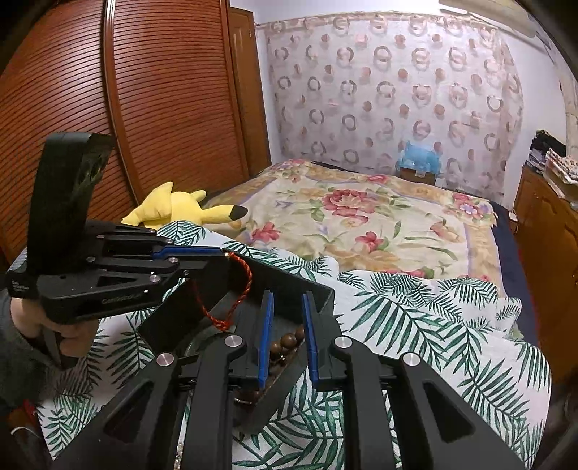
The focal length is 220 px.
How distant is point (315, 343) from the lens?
0.264 feet

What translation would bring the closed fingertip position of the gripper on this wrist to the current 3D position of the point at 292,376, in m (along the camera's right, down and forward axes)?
(0.003, 0.062, 0.015)

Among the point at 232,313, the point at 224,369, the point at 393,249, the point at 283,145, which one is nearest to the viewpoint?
the point at 224,369

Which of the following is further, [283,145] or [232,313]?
[283,145]

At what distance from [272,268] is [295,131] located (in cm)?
213.3

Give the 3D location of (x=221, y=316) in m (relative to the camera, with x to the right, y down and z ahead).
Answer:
(-0.072, 0.079, 0.226)

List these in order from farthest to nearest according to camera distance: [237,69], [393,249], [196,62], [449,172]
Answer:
[449,172] → [237,69] → [196,62] → [393,249]

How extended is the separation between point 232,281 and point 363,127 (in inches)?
74.43

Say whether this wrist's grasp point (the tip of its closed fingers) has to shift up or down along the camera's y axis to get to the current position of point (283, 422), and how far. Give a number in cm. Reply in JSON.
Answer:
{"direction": "down", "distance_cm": 10.6}

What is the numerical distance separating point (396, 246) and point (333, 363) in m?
0.735

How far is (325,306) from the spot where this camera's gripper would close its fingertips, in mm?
42

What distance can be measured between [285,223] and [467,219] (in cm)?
86.5

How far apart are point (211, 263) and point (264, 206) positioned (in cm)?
84.7

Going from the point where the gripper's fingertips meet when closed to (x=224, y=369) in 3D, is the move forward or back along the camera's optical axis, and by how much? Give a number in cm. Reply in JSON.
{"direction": "back", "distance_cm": 6.6}

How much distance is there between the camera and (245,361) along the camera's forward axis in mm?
72

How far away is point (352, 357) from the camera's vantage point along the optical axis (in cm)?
6.8

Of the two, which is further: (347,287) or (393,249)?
(393,249)

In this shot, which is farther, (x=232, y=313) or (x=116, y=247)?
(x=232, y=313)

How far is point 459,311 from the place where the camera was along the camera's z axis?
385 mm

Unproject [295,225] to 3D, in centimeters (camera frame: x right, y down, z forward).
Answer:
(2.9, -7.2, 86.7)

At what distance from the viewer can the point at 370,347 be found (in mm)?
178

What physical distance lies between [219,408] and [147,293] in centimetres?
8.8

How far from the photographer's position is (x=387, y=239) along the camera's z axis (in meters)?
0.752

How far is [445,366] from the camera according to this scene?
14.3 centimetres

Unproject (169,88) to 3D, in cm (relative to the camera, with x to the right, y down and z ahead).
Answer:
(-54.7, -71.7, 73.0)

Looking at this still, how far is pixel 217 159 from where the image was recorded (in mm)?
1133

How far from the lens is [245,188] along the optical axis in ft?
3.638
